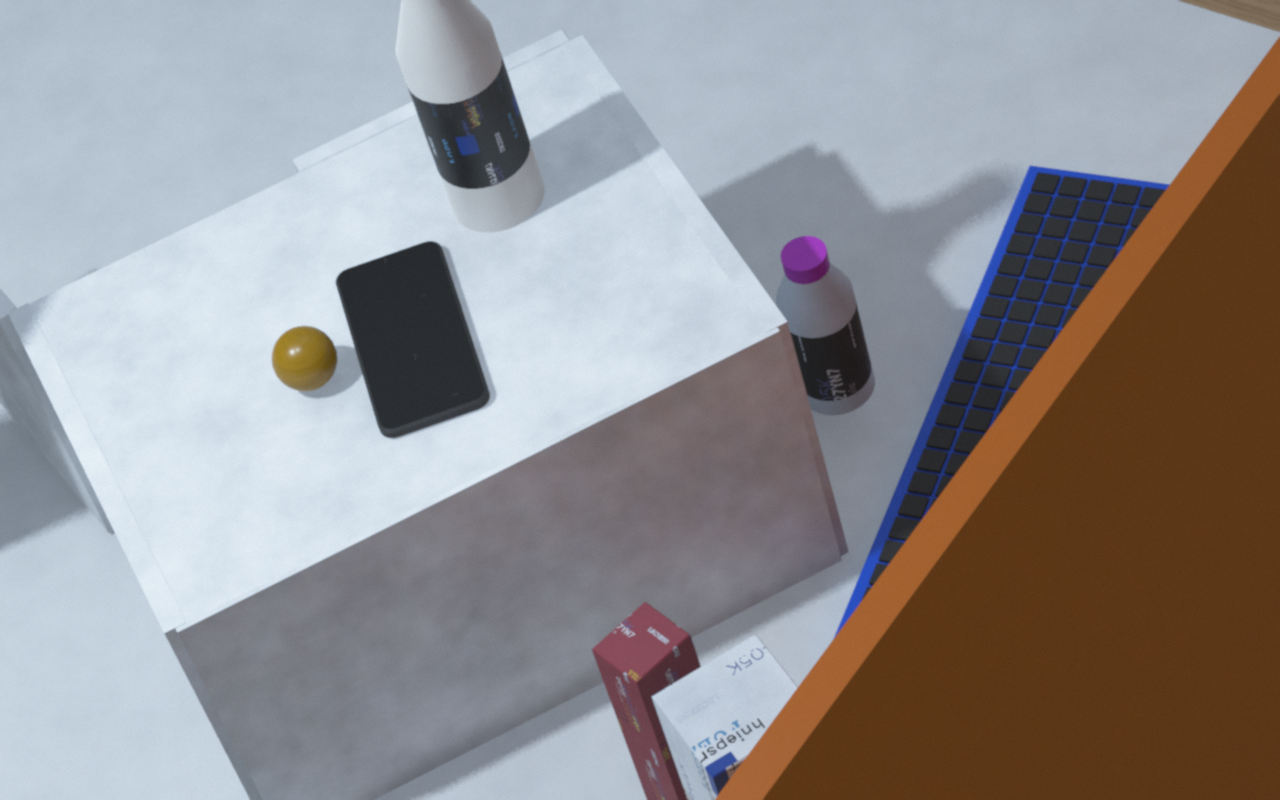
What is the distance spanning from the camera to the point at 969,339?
7.826 feet

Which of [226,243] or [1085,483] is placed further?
[226,243]

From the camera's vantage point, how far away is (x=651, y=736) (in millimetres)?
2106

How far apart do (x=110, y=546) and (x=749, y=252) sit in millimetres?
482

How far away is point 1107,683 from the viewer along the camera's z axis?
1955 millimetres

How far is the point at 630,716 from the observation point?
6.928 feet

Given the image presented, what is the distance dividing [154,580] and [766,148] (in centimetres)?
64.7

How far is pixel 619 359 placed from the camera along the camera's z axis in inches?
84.81

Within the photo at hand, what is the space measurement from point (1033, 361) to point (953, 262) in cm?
12.4

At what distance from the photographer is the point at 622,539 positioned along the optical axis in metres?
2.205

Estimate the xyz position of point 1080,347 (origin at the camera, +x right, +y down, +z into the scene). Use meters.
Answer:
(0.219, -0.026, 1.794)

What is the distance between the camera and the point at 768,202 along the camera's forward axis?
8.292 ft

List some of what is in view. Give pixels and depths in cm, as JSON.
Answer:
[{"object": "ball", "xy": [304, 358], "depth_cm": 216.0}, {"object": "phone", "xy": [412, 339], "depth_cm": 218.8}]

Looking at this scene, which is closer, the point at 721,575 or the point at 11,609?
the point at 721,575

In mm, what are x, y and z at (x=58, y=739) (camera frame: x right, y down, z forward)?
(-378, 221, 2349)

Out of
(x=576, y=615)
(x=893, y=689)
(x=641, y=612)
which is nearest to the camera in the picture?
(x=893, y=689)

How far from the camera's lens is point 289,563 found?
2105 mm

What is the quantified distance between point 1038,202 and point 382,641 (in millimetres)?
581
